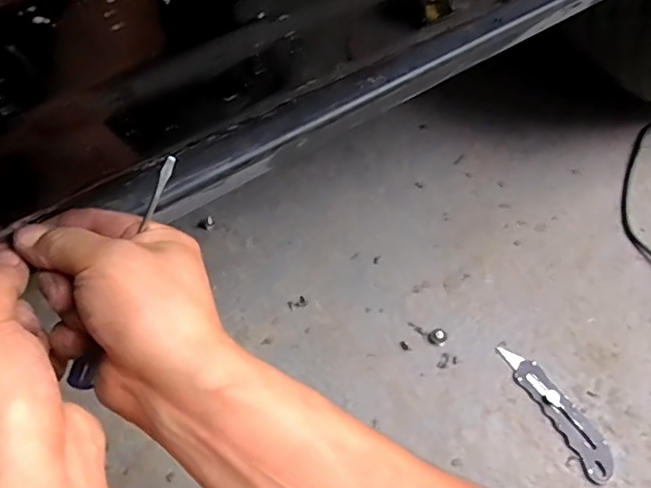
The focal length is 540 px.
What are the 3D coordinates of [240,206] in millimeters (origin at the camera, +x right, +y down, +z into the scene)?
(-106, -47, 683)

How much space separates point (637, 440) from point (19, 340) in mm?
578

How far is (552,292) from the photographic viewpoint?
642mm

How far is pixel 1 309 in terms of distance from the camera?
22.5 centimetres

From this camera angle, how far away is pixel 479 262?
654 millimetres

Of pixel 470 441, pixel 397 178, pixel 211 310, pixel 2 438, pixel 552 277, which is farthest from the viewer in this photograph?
pixel 397 178

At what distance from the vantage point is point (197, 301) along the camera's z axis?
243mm

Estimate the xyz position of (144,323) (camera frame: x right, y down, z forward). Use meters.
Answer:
(-0.074, 0.033, 0.225)

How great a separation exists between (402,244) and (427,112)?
21.8cm

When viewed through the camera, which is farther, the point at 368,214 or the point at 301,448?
the point at 368,214

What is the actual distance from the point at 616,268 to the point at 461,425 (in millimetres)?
290

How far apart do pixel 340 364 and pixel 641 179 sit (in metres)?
0.497

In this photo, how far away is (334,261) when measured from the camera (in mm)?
656

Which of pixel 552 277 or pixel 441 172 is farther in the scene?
pixel 441 172

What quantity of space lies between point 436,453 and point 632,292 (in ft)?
1.045

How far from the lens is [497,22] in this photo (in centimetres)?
37.7

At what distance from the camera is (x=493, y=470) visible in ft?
1.741

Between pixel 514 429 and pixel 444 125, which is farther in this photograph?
pixel 444 125

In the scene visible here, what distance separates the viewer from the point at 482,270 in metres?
0.648

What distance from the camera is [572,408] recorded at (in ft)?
1.852

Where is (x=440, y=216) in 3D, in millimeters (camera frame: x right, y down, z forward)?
(149, -36, 697)

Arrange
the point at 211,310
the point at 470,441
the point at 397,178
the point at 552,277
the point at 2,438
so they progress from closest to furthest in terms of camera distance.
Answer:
the point at 2,438 < the point at 211,310 < the point at 470,441 < the point at 552,277 < the point at 397,178

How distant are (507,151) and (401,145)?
0.156 metres
